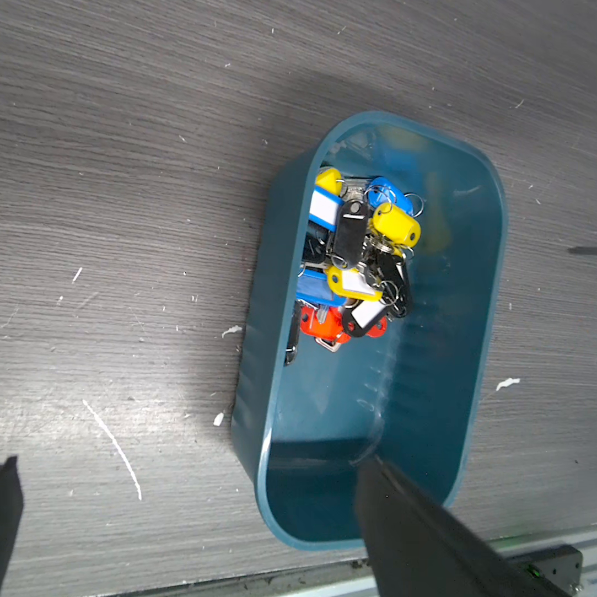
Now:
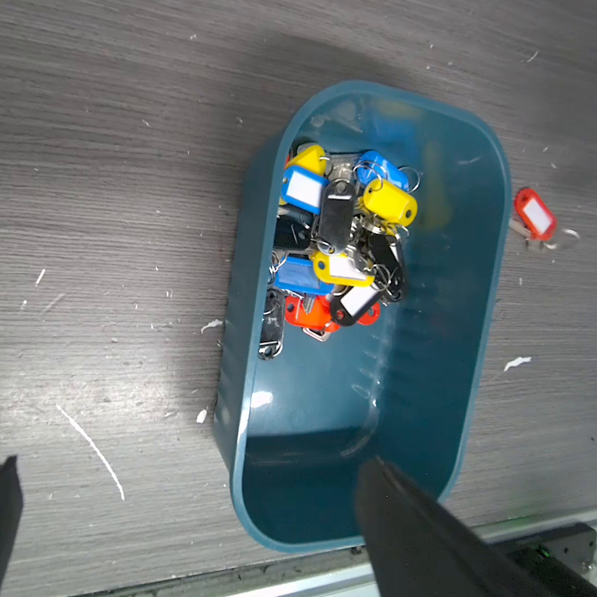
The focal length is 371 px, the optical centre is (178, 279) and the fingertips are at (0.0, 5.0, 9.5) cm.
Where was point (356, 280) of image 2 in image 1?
[366, 295]
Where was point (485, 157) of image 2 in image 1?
[484, 187]
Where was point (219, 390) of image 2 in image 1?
[238, 394]
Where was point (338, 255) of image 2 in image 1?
[350, 270]
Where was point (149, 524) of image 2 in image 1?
[163, 526]
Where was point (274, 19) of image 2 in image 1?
[298, 54]
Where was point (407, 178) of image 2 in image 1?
[412, 204]
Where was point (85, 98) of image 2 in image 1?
[129, 113]
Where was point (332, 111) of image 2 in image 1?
[349, 138]
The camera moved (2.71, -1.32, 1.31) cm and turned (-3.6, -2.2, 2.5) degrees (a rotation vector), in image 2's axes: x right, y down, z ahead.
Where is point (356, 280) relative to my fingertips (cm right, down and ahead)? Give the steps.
In image 1: (366, 295)
Lens distortion: small
Without the rotation = (366, 295) rotated by (3.6, 2.2, -2.5) degrees = (384, 263)
Shift in x = 384 − 356 = 28 px
Pixels from centre = 384 − 178 = 206 px
Depth = (focal length × move right − pixels from centre × move ahead) ÷ shift = (371 × 2.71 − 206 × 1.31) ÷ 28 = (1005.41 − 269.86) ÷ 28 = 735.55 ÷ 28 = 26.3 cm
Right of the camera = (x − centre x) × depth ÷ focal length = (356 − 178) × 26.3 ÷ 371 = 12.6 cm
Down from the camera = (y − centre y) × depth ÷ focal length = (280 − 279) × 26.3 ÷ 371 = 0.1 cm
Offset = (right, down, depth) − fingertips = (12.6, 0.1, 26.3) − (0.0, 5.0, 9.5) = (12.6, -4.9, 16.8) cm
Would the fingertips close on that exact spot? no
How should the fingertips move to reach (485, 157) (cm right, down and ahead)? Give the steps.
In image 1: (484, 187)
Lens distortion: small
Without the rotation = (484, 187) rotated by (3.6, 2.2, -2.5) degrees = (510, 144)
Shift in x = 510 − 485 = 25 px
Pixels from centre = 510 − 178 = 332 px
Depth = (focal length × move right − pixels from centre × move ahead) ÷ shift = (371 × 2.71 − 332 × 1.31) ÷ 25 = (1005.41 − 434.92) ÷ 25 = 570.49 ÷ 25 = 22.8 cm
Right of the camera ≈ 18.9 cm
Down from the camera ≈ -7.0 cm
Offset = (right, down, depth) − fingertips = (18.9, -7.0, 22.8) − (0.0, 5.0, 9.5) = (18.9, -12.0, 13.3) cm
Would the fingertips close on that exact spot? no
